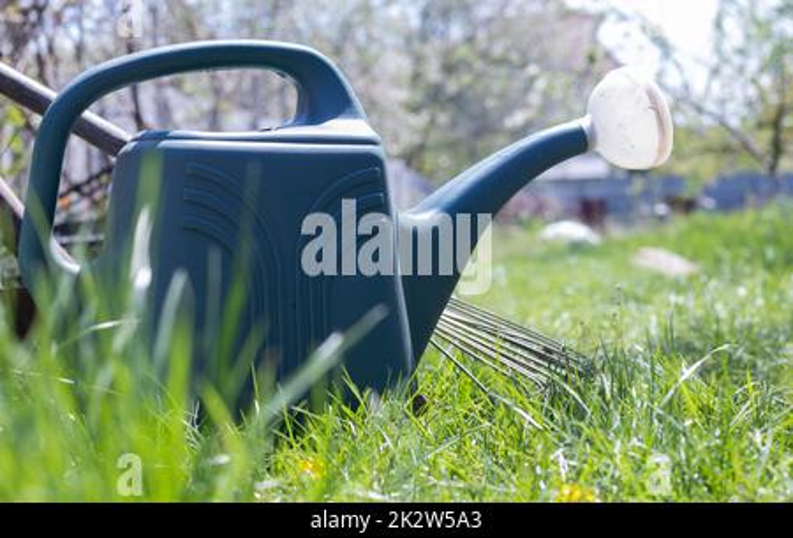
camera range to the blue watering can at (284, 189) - 1.368 m.
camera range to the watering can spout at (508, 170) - 1.530 m.
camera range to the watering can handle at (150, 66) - 1.378 m.
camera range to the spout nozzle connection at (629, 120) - 1.524 m.
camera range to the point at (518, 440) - 1.326 m.
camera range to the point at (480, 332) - 1.623 m.
